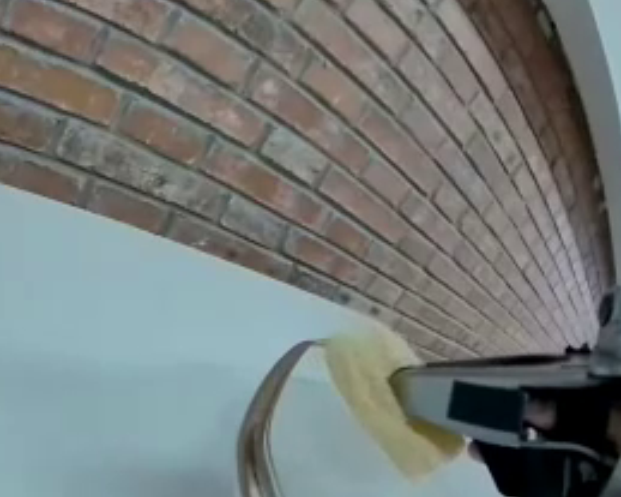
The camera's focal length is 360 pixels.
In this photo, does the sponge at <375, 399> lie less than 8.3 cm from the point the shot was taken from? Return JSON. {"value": false}
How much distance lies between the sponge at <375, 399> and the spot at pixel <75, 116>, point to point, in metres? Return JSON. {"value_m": 0.476}
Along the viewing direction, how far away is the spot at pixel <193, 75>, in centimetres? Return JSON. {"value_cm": 46.7}
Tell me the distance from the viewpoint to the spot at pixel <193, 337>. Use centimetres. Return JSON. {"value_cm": 27.2}
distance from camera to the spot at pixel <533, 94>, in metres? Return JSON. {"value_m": 0.760}
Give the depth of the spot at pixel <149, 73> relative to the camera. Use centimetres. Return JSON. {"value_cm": 44.1}
